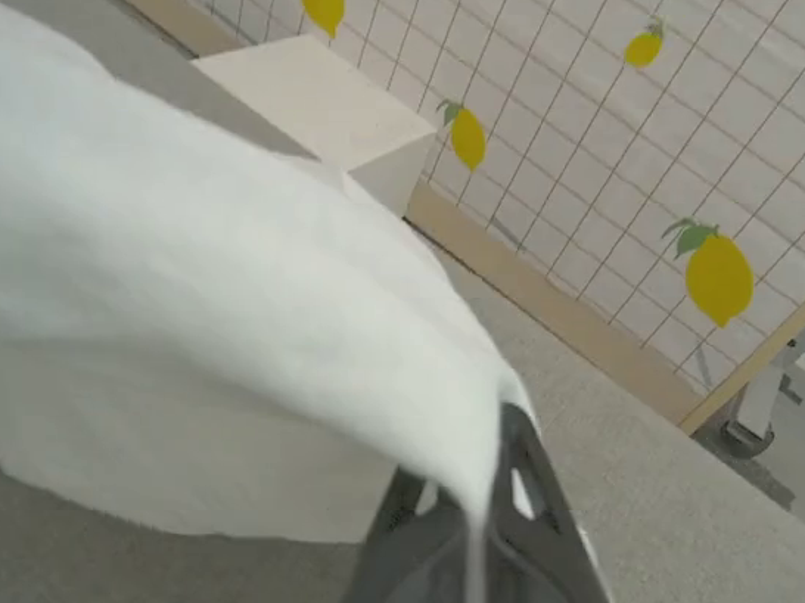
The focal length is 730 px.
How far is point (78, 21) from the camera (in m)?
0.385
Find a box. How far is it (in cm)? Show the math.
Pixel: (329, 105)
Edge pixels: (250, 47), (419, 173)
Size in the image = √((419 − 250)² + (173 − 47)²) = 211 px
Physical size ≈ 25.0 cm
Depth = focal length × physical size ÷ size in the image = 730 × 25.0 ÷ 211 = 86.5 cm
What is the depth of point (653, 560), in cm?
29.1
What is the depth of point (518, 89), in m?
0.821
